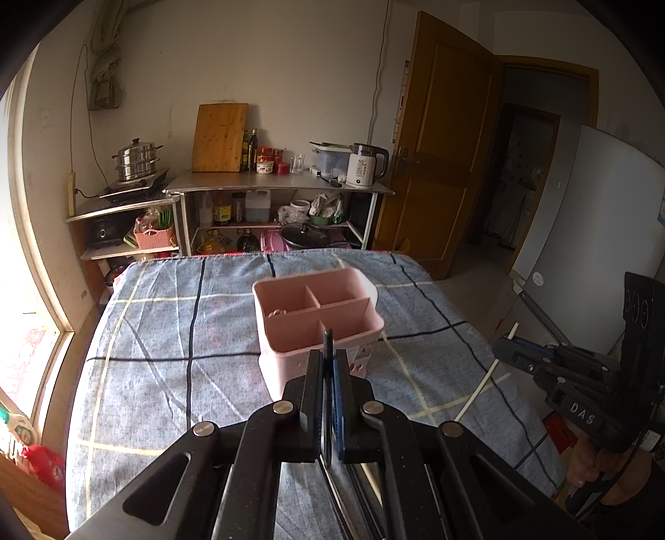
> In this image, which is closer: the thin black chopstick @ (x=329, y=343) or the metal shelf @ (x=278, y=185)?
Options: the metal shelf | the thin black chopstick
the thin black chopstick
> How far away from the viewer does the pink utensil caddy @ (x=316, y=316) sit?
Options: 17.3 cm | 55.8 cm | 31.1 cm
31.1 cm
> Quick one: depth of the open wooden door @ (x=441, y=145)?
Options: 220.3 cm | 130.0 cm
130.0 cm
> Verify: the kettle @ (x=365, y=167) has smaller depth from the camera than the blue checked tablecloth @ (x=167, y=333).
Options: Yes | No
No
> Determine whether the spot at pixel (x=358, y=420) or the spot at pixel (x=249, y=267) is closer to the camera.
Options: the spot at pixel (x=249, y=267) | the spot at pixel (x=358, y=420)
the spot at pixel (x=358, y=420)
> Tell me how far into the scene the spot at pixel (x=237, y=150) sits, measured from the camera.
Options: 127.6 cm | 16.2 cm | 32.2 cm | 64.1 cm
127.6 cm
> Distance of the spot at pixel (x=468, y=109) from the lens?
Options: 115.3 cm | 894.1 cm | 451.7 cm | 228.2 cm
115.3 cm
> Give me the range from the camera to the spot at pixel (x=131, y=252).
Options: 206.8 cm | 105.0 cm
105.0 cm
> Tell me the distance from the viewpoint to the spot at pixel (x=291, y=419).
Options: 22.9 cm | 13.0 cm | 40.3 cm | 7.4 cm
7.4 cm
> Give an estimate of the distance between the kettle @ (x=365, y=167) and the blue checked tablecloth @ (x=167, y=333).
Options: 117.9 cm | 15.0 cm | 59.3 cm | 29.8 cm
117.9 cm
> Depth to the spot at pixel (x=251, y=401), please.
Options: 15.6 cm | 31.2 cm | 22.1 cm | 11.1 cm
31.2 cm
